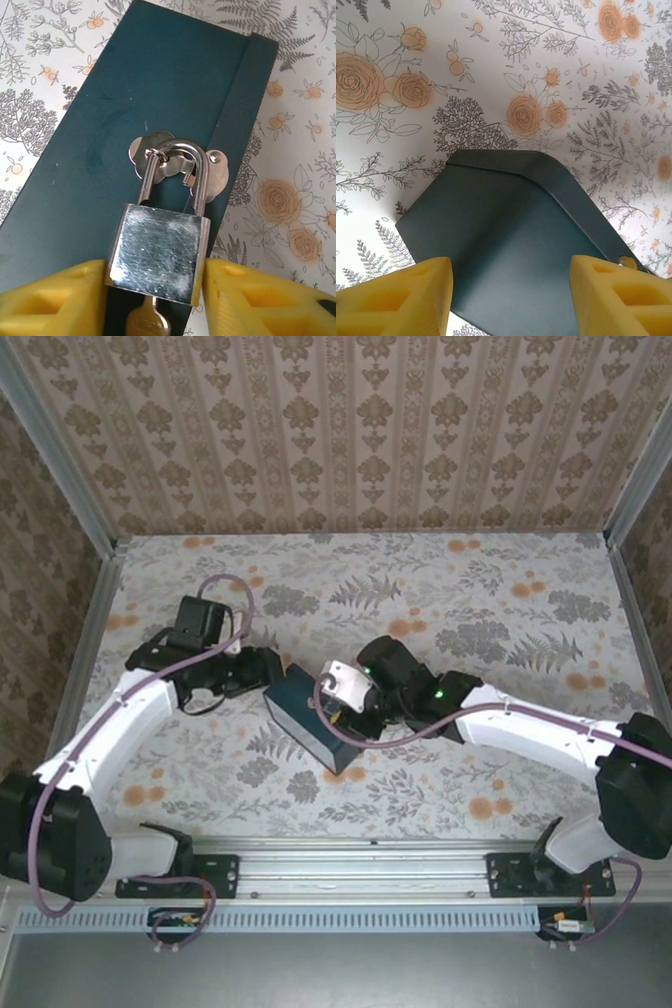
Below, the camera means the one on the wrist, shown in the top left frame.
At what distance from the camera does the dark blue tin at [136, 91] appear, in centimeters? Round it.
around 12 cm
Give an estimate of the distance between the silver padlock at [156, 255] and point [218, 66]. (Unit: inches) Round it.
around 4 in
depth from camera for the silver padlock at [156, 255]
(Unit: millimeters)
around 87 mm
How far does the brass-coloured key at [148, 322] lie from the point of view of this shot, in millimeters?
around 89 mm
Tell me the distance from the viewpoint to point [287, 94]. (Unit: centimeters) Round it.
around 29 cm
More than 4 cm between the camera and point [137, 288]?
yes
